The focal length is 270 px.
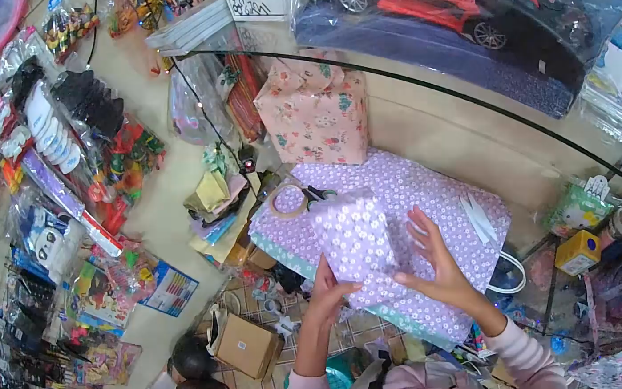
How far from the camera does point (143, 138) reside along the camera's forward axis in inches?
30.12

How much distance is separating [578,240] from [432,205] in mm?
328

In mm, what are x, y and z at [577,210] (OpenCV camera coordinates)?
(490, 21, 325)

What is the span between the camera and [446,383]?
0.332m

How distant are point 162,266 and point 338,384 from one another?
2.985 ft

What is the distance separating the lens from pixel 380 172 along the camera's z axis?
60.3 cm

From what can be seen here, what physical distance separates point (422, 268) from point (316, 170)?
33.5cm

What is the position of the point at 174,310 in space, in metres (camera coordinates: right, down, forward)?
(-0.785, 0.609, 1.279)

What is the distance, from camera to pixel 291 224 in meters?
0.586

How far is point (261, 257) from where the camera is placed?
3.665ft

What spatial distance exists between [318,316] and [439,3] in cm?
39.9

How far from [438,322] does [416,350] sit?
2.976 feet

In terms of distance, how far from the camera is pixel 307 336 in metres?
0.375

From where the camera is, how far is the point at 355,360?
1.162 m

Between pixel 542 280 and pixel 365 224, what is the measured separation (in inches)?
21.75

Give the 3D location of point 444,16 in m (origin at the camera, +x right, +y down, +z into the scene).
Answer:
(0.087, -0.130, 0.147)

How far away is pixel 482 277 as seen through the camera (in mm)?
429

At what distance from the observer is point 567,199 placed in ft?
1.105
